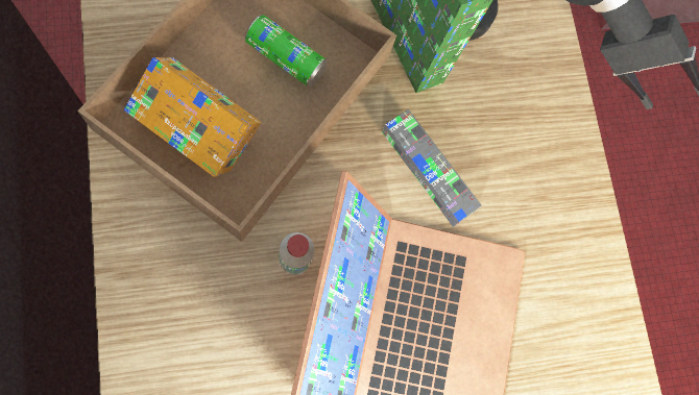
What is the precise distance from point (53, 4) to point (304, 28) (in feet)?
3.808

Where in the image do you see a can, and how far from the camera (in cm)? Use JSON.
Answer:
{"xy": [285, 50], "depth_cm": 106.7}

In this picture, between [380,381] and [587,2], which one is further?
[380,381]

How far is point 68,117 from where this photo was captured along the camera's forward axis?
1.510 metres

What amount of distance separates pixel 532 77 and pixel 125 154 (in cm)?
68.9

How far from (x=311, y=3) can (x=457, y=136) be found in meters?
0.334

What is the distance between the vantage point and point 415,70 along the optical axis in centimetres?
109.4

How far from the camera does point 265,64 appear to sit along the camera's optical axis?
1.112m

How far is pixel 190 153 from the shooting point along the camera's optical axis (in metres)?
0.997

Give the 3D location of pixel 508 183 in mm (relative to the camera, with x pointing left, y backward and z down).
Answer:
(-261, -1110, -22)

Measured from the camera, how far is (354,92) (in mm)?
1062

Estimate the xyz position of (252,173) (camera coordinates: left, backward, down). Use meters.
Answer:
(0.153, -1.062, -0.038)

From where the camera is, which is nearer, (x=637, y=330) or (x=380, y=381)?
(x=380, y=381)

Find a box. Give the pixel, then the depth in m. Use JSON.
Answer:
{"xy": [431, 168], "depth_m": 1.061}

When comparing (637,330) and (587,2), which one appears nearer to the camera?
(587,2)

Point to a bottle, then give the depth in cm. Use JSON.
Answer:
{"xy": [296, 253], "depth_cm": 92.4}

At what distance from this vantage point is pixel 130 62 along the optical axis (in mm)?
1015

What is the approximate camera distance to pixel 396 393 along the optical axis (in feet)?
3.257

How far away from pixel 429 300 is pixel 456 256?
0.270 ft

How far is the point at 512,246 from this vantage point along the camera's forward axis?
1.084m
